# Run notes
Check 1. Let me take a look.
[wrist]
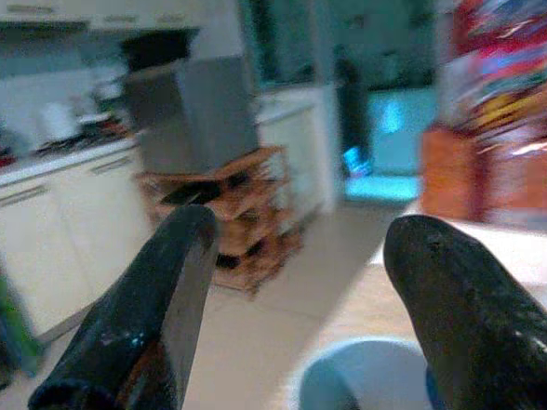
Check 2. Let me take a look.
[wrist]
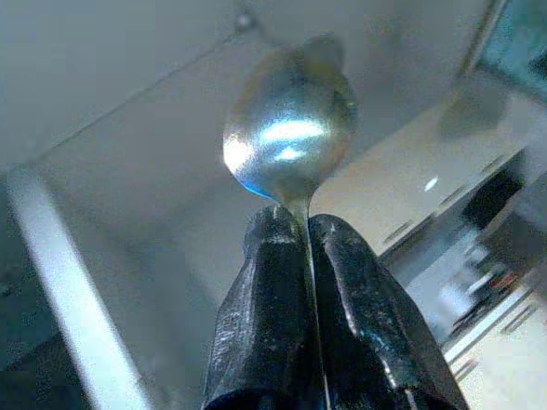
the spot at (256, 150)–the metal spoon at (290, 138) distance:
0.5 in
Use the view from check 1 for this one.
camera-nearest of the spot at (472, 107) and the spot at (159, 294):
the spot at (159, 294)
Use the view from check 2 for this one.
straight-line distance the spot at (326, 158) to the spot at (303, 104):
0.7 in
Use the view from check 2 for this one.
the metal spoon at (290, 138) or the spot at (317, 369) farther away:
the metal spoon at (290, 138)
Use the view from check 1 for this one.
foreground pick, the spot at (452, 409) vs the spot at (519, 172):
the spot at (452, 409)
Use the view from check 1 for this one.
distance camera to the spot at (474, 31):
16.2 in
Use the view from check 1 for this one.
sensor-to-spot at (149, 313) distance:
2.4 in
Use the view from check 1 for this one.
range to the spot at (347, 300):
13.7 in
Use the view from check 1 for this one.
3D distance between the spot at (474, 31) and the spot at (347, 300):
12.9 in
